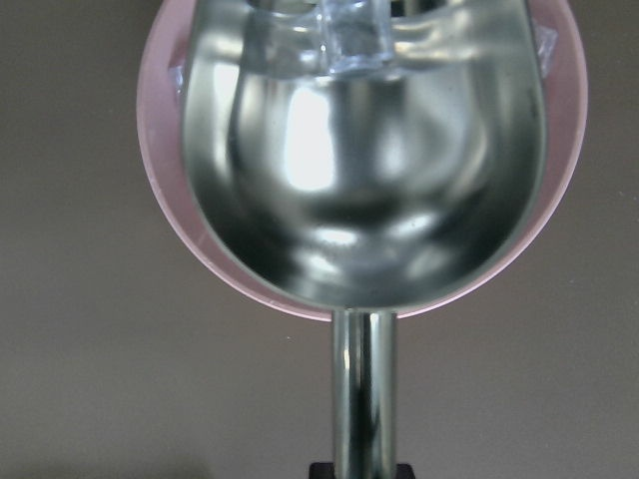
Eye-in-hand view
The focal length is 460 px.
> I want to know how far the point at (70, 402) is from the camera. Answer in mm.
Around 309mm.
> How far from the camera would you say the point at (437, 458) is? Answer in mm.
Its depth is about 285mm.
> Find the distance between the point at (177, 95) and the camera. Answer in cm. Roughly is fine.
23cm from the camera.
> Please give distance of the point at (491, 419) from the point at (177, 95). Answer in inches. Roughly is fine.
10in or so.
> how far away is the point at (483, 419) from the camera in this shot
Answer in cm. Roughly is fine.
The point at (483, 419) sits about 28cm away.
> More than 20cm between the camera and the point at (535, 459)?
yes
